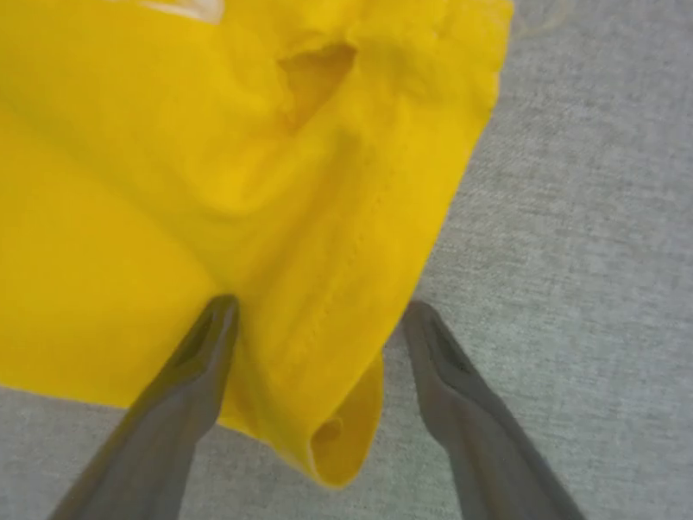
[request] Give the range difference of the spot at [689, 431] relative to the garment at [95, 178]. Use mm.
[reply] 25 millimeters
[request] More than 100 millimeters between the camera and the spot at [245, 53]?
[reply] Nope
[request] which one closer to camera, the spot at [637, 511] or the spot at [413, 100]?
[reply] The spot at [413, 100]
